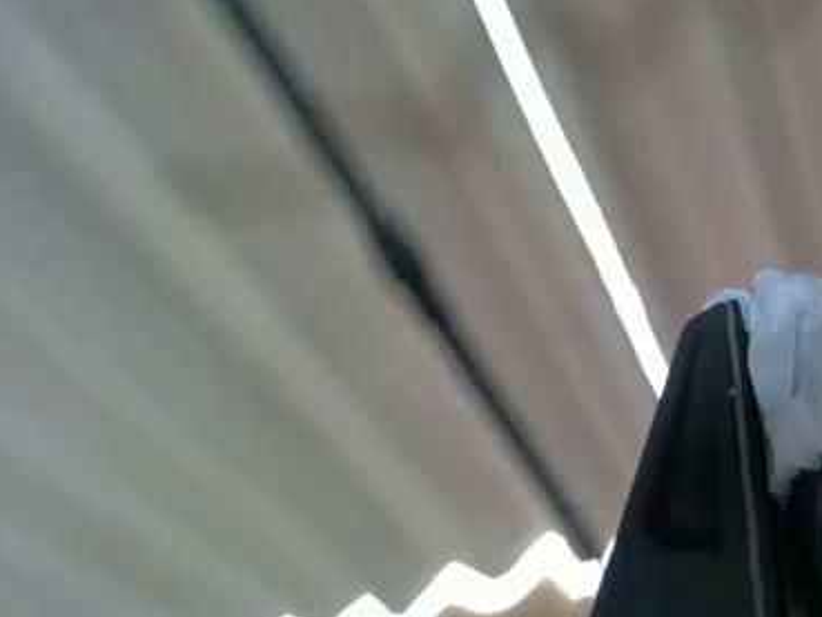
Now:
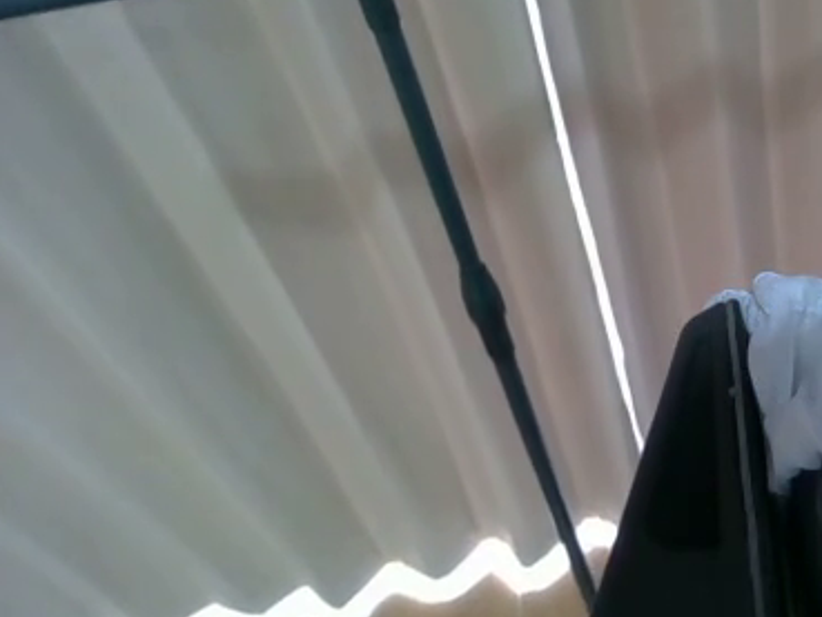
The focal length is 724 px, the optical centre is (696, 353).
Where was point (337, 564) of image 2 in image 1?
[389, 574]
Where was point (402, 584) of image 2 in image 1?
[459, 591]
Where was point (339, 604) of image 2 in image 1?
[401, 611]
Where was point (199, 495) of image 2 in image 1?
[233, 515]
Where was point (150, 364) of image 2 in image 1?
[151, 382]
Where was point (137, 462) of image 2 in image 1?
[165, 485]
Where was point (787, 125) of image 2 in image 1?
[789, 23]
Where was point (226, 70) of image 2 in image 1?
[143, 46]
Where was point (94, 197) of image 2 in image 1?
[52, 209]
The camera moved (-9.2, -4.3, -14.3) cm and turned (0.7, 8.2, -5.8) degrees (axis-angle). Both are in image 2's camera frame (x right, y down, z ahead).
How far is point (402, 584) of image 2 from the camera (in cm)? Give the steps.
Same point in image 1: (459, 591)
Lens distortion: small
Corrected for the turn = (459, 591) rotated by (-0.7, -8.2, 5.8) degrees = (311, 584)
Parallax in x = 311 - 402 = -91 px
Pixels from centre = 311 - 696 = -385 px
Depth = (focal length · move right - pixels from centre · move ahead) / parallax = (724 · (-9.2) - (-385) · (-14.3)) / (-91) = (-6660.8 - 5505.5) / (-91) = -12166.3 / (-91) = 133.7 cm
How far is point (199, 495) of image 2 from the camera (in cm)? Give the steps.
Same point in image 1: (233, 515)
Lens distortion: small
Corrected for the turn = (233, 515) rotated by (-0.7, -8.2, 5.8) degrees = (53, 485)
Parallax in x = 53 - 199 = -146 px
Pixels from centre = 53 - 696 = -643 px
Depth = (focal length · move right - pixels from centre · move ahead) / parallax = (724 · (-9.2) - (-643) · (-14.3)) / (-146) = (-6660.8 - 9194.9) / (-146) = -15855.7 / (-146) = 108.6 cm
